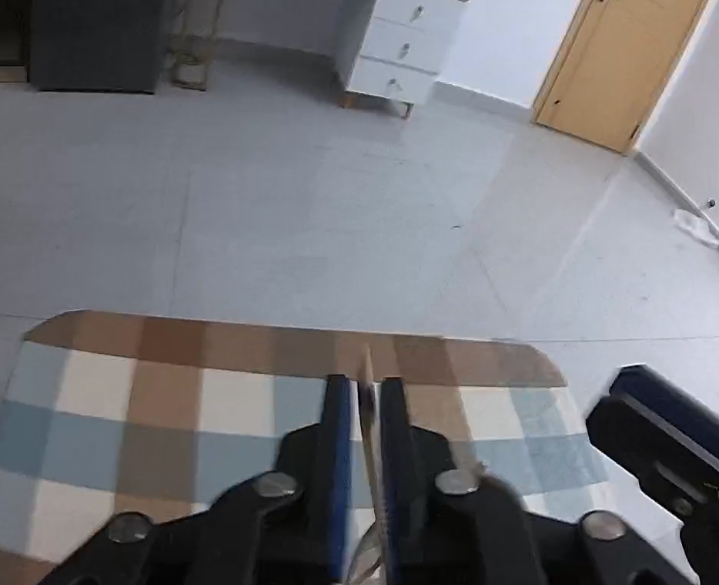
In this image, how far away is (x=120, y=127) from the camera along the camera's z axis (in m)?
1.252

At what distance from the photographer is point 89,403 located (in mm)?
341

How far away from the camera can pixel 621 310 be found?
135.8cm

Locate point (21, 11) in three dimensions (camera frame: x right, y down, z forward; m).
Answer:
(-1.177, -0.961, 1.116)

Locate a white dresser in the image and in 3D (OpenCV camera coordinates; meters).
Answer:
(394, 6), at (0.122, -0.994, 1.441)

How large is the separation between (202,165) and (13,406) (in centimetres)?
103.5

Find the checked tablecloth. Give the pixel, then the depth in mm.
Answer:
(148, 430), 345 mm

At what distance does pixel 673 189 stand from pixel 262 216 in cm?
262.7

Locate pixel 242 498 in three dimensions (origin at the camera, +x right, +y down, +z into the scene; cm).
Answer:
(-2.0, 3.5, 7.4)

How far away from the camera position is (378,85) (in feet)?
5.499

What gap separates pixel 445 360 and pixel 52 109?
4.778 feet

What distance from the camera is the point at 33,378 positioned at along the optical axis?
13.14 inches

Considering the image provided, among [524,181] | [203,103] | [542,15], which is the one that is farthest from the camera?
[542,15]

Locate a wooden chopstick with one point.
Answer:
(369, 430)

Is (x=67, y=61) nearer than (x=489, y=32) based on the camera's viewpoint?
Yes

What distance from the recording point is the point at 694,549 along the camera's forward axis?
8.2 centimetres

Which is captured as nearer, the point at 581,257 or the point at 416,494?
the point at 416,494

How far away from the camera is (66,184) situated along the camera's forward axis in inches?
39.83

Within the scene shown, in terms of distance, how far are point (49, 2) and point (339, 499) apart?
66.21 inches

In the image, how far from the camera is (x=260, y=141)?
1.404 metres
